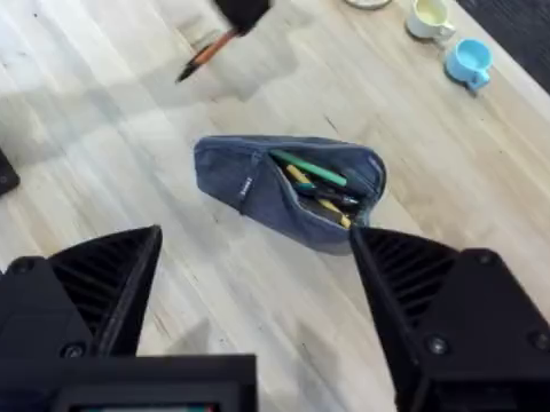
Q1. What's the camera depth reading for the open bag near (x=268, y=195), in cm? Answer in JSON.
A1. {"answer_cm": 49.1}

Q2. What's the camera depth reading for the pens near (x=316, y=189), in cm? Answer in JSON.
A2. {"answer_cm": 50.7}

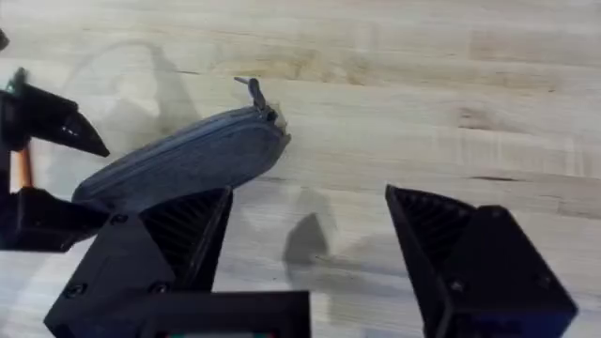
Q3. What's the camera depth reading for the point at (x=125, y=34), in cm? Answer in JSON.
A3. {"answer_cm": 48.8}

Q4. What's the camera depth reading for the pouch near (x=189, y=160), in cm? Answer in JSON.
A4. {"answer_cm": 35.8}

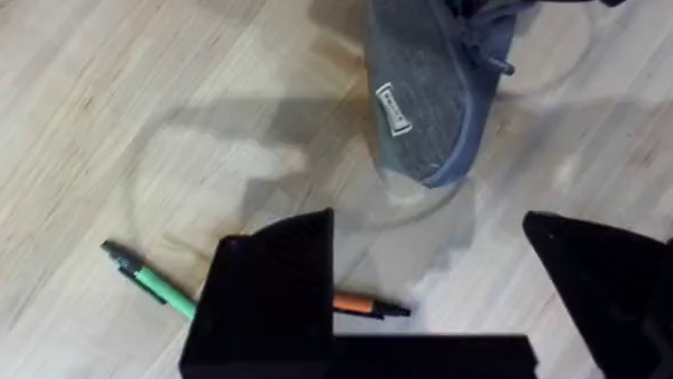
Q5. What's the camera depth reading for the point at (x=275, y=141), in cm? Answer in JSON.
A5. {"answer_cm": 32.8}

Q6. What's the camera depth reading for the point at (x=59, y=362), in cm? Answer in JSON.
A6. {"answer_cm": 31.6}

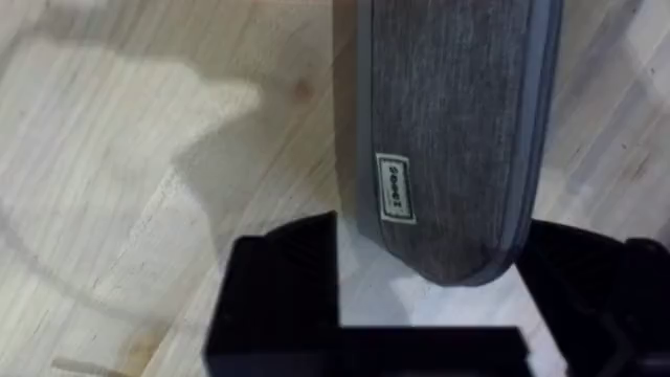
Q7. What's the camera depth reading for the pouch near (x=450, y=137), in cm? Answer in JSON.
A7. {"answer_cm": 17.1}

Q8. What's the camera depth reading for the point at (x=425, y=228), in cm? Answer in JSON.
A8. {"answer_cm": 19.6}

